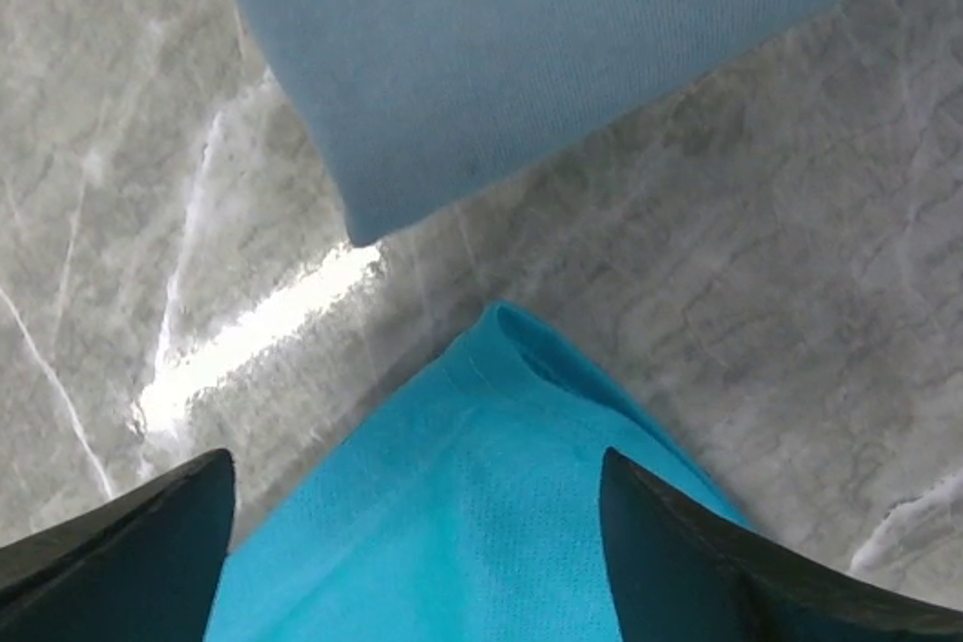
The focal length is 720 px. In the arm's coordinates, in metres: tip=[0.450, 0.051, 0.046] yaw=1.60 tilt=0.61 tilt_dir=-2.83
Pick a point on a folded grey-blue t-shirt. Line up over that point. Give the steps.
Folded grey-blue t-shirt: pixel (571, 59)
Spot straight below the gripper: (441, 424)
Gap right in the picture ≈ 0.028 m
Gap up in the picture ≈ 0.076 m
Picture right, in the arm's axes = (cos(yaw), sin(yaw)) = (cos(1.60), sin(1.60)) = (-0.029, 1.000)
Picture up, in the arm's axes = (-sin(yaw), cos(yaw)) = (-1.000, -0.029)
Move = gap right × picture right + gap up × picture up = 0.028 × (-0.029, 1.000) + 0.076 × (-1.000, -0.029) = (-0.077, 0.026) m
Goal = tip + move = (0.450, 0.051) + (-0.077, 0.026) = (0.373, 0.077) m
Length of the move = √((-0.077)² + 0.026²) = 0.081 m
Lined up already (within 0.02 m)? 0.081 ≥ 0.02, so no
